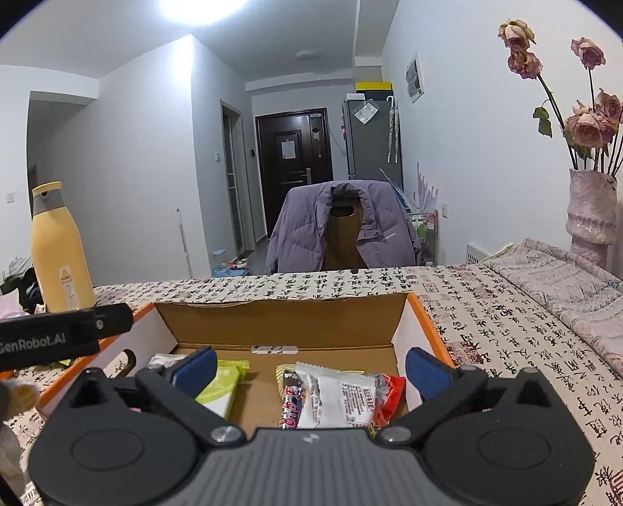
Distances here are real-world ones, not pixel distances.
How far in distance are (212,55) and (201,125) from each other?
107.9 cm

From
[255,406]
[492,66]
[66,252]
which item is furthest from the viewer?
[492,66]

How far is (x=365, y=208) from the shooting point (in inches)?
41.49

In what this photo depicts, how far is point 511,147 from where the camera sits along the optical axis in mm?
823

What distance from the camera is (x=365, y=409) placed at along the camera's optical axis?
0.176m

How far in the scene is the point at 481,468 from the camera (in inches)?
1.58

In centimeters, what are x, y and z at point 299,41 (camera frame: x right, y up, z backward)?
(-15.2, 285.5, -256.2)

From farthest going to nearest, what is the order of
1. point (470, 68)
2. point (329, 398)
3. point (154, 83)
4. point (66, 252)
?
point (154, 83)
point (470, 68)
point (66, 252)
point (329, 398)

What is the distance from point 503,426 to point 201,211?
9.364ft

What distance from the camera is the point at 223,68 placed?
2.845 metres

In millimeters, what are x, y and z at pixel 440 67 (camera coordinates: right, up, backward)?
(761, 1272, -1252)

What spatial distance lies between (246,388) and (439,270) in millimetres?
461

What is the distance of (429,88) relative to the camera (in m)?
1.522

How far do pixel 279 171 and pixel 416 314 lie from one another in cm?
461.4

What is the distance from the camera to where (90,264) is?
278.8 cm

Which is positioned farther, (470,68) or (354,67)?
(354,67)

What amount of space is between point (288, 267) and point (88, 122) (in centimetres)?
325.9

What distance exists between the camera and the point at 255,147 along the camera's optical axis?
4.310 m

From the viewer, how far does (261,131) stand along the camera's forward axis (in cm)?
424.4

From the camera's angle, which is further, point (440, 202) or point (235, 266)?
point (235, 266)

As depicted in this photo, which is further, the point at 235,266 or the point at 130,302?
the point at 235,266

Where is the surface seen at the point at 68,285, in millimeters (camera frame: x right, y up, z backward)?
(-528, -8, -462)

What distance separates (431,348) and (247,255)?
3712mm
